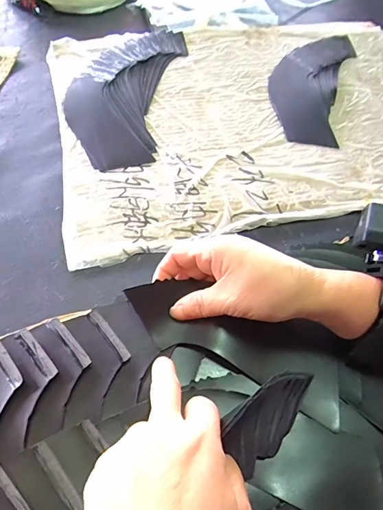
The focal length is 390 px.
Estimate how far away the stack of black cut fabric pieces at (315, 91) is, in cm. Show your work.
Edges: (334, 35), (334, 148)
Real size ≈ 14.6 cm
Size in the image = 148 − 35 = 113 px
Depth = focal length × real size / size in the image = 390 × 14.6 / 113 = 50.4 cm
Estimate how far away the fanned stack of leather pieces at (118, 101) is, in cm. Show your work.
Edges: (138, 34), (138, 165)
Real size ≈ 15.7 cm
Size in the image = 165 − 34 = 131 px
Depth = focal length × real size / size in the image = 390 × 15.7 / 131 = 46.7 cm
